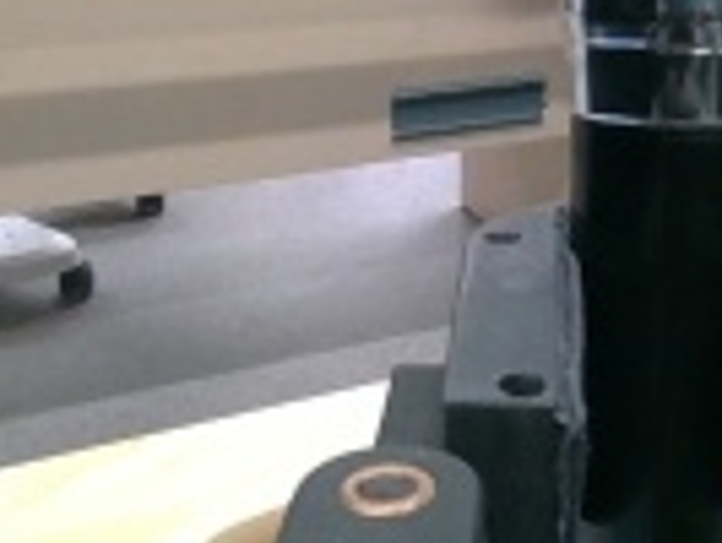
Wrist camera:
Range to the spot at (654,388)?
Approximately 9 centimetres.
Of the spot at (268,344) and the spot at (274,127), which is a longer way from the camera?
That would be the spot at (268,344).
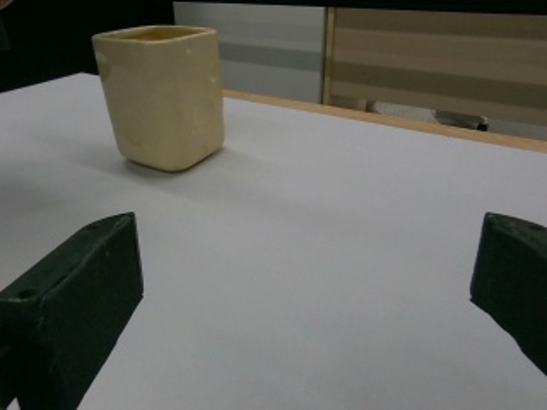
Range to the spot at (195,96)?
Approximately 31 centimetres.
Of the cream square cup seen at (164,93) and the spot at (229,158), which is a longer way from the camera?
That would be the spot at (229,158).
